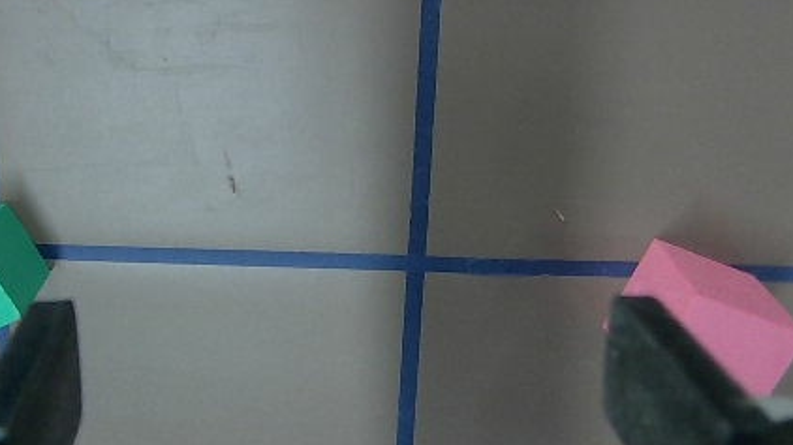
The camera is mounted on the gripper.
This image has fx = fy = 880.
Which side would I find the pink foam cube at (728, 310) on relative to my fingers, left or right? -> right
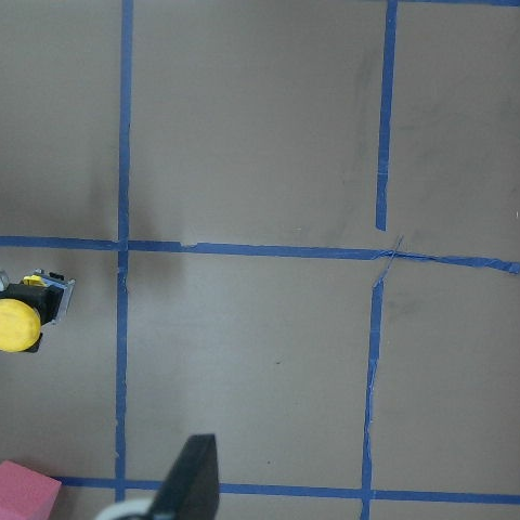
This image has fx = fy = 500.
Which side would I find the pink foam cube at (15, 493) on relative to my fingers, left or right? -> left
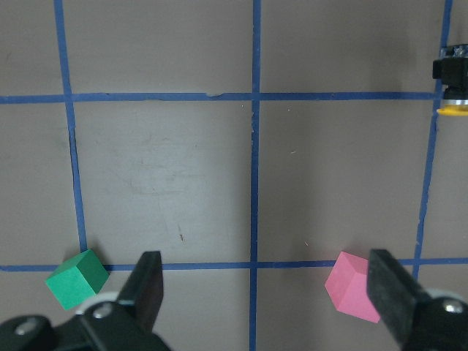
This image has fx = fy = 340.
Which side would I find the green cube at (80, 277) on relative to my fingers, left or right? -> left
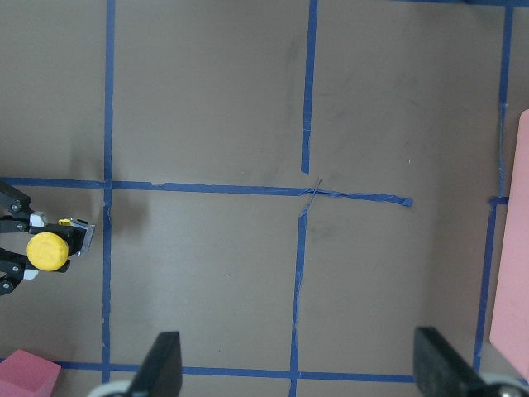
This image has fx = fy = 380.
Which side would I find the pink foam cube at (28, 375) on relative to my fingers, left or right? -> left
